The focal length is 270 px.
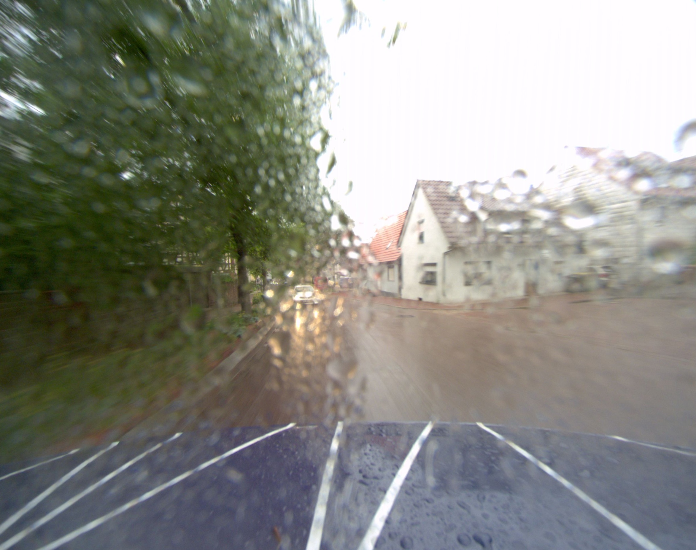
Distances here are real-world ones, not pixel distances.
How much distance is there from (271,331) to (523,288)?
13.4 m

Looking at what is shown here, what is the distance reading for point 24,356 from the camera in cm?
501

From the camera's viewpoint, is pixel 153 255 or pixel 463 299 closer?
pixel 153 255

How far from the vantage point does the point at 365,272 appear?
27954mm

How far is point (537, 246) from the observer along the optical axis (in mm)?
14667

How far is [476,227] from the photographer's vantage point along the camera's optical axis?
46.9 feet

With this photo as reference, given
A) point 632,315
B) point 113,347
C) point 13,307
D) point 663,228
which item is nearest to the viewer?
point 13,307

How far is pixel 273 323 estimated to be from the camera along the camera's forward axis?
10.9 m

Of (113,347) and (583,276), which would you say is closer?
(113,347)

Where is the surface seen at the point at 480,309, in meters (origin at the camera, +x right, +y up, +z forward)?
(6.13, -1.61, 12.61)

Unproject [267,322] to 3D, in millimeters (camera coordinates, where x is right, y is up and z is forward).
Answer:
(-3197, -1894, 10503)

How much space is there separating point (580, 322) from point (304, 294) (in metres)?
14.0

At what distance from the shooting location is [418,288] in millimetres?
16776

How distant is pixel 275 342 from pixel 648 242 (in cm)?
2279

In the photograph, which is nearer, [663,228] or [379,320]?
[379,320]

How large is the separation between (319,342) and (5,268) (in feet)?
26.2

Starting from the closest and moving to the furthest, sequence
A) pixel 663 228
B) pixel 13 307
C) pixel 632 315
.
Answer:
pixel 13 307
pixel 632 315
pixel 663 228

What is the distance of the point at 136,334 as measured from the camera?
329 inches

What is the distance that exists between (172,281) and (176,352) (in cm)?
750

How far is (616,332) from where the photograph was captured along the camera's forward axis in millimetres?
7354

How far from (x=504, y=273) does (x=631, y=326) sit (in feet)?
21.8

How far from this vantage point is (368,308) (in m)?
16.1

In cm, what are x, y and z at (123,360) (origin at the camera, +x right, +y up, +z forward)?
(-523, -200, 607)
